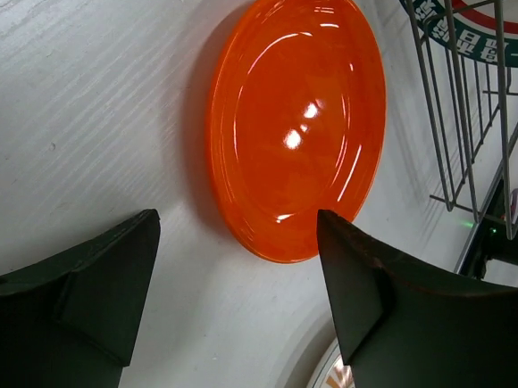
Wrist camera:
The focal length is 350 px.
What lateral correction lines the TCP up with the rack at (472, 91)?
25.6 centimeters right.
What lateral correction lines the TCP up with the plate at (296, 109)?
3.2 centimeters right.
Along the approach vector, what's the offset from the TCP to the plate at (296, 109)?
6.9 centimeters.
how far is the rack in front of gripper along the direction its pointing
23.7 centimeters.
